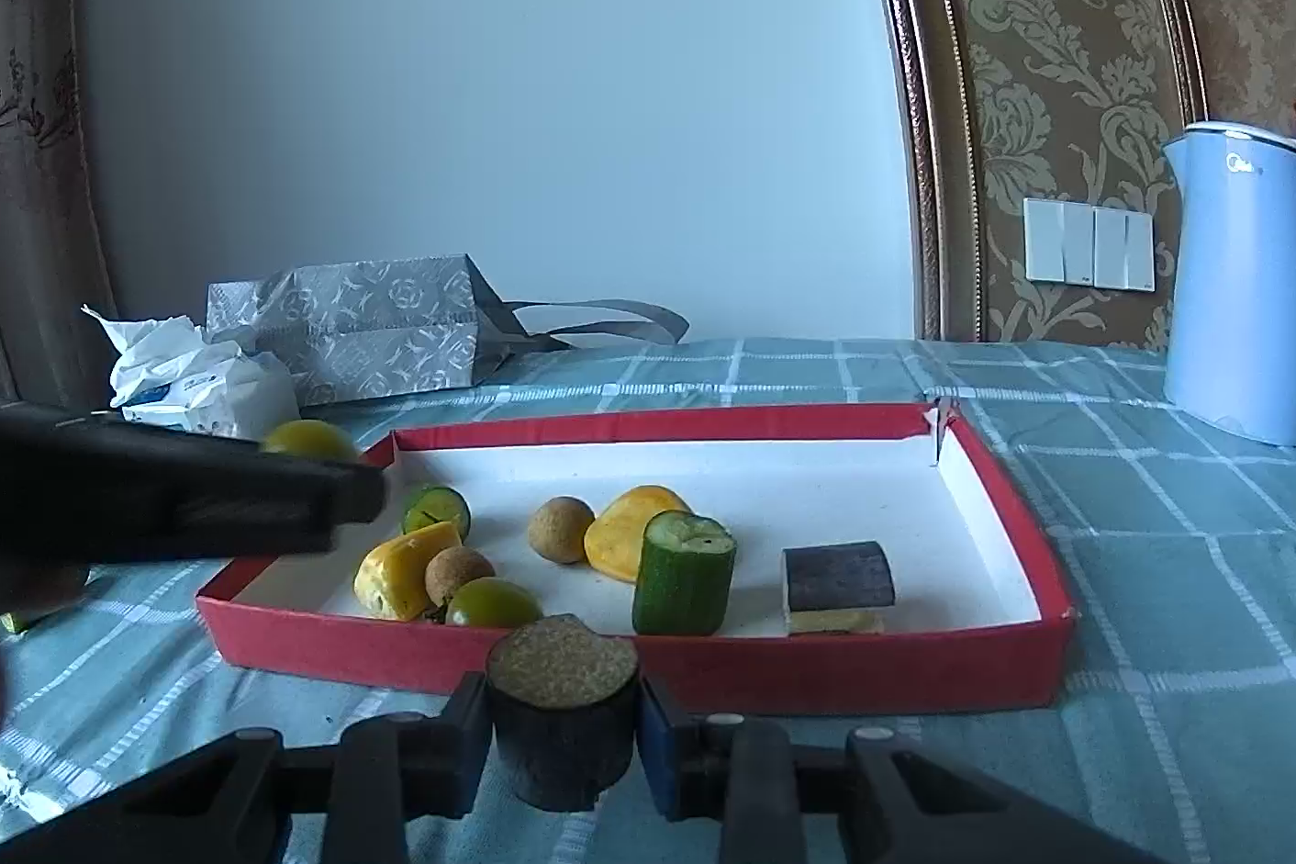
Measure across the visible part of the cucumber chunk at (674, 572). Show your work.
Real span ≈ 3.3 cm
Opposite edges: (638, 567), (732, 581)
Apparent span = √((732 - 638)² + (581 - 567)²) = 95 px
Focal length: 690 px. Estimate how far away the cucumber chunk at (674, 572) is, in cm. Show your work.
Distance = focal length × real span / apparent span = 690 × 3.3 / 95 = 24.0 cm
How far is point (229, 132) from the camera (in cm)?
83.3
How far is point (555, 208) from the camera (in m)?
0.77
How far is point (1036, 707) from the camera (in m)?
0.17
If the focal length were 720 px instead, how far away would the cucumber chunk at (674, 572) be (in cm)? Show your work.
Distance = focal length × real span / apparent span = 720 × 3.3 / 95 = 25.0 cm
